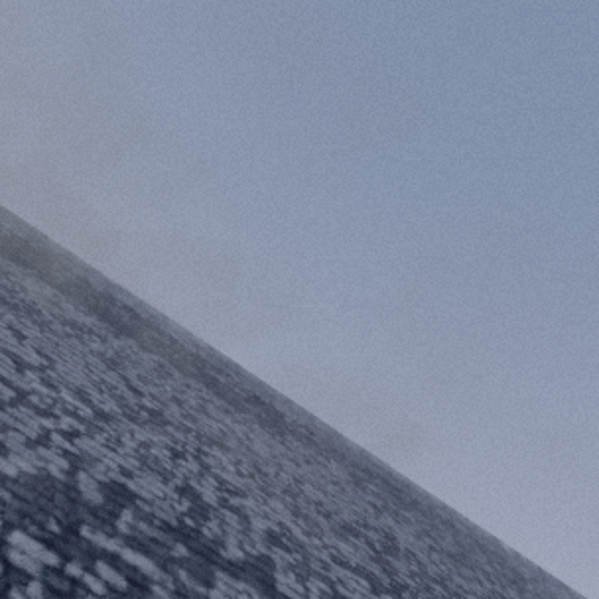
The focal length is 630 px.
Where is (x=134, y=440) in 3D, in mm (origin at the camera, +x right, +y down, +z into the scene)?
(-2193, 1784, 8364)

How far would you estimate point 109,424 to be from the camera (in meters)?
8.23

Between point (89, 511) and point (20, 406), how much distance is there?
1502 millimetres

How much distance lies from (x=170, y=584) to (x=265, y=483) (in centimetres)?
327

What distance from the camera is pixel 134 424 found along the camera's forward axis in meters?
8.67

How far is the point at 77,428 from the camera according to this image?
25.2 feet

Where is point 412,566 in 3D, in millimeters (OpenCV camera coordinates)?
(1632, 4041, 11034)

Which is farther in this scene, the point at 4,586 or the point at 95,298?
the point at 95,298

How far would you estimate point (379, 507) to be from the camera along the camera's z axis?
12141 mm

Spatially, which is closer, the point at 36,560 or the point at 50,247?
the point at 36,560

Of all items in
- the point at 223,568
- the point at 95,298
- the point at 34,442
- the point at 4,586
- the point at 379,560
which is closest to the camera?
the point at 4,586

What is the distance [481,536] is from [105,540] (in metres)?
9.70

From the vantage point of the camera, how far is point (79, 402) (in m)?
8.15

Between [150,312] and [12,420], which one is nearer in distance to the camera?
[12,420]

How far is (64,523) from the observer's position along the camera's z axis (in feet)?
20.6

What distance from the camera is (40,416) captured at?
735 cm

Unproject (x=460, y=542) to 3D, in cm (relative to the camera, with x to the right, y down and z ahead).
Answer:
(286, 443, 1337)

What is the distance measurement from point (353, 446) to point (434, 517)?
78.8 inches

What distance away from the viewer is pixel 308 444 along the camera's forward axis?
1234 centimetres

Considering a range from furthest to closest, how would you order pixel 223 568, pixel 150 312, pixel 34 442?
pixel 150 312
pixel 223 568
pixel 34 442

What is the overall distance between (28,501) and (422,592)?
6.54 meters

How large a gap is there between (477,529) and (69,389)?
31.1 ft

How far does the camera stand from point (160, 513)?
7513mm
